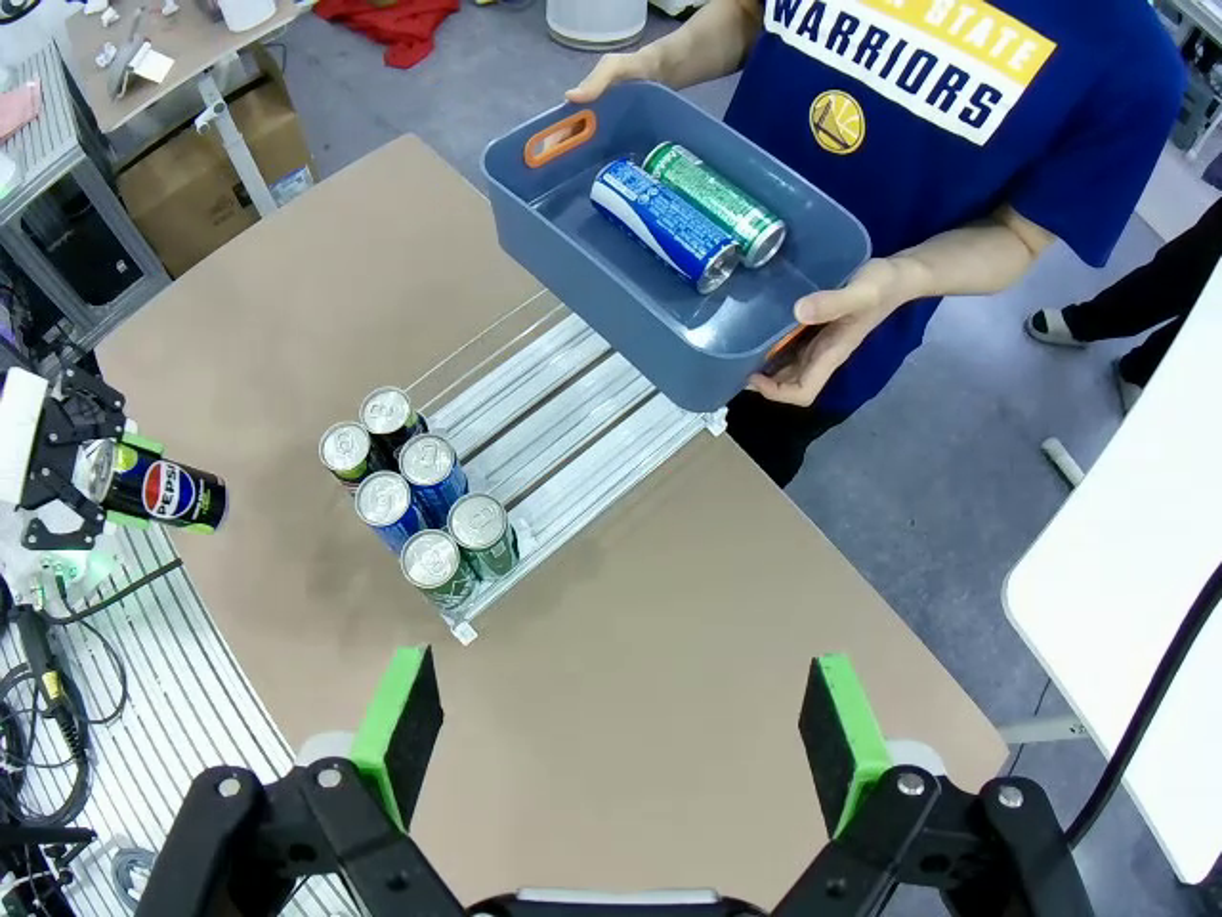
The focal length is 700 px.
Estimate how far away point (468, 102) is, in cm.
217.2
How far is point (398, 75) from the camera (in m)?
2.237
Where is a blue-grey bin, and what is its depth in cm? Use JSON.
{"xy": [631, 123], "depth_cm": 59.6}
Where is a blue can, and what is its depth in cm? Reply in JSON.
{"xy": [655, 214], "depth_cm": 53.5}
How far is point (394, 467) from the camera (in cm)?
68.5
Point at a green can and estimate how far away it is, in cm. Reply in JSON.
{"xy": [482, 530], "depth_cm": 58.9}
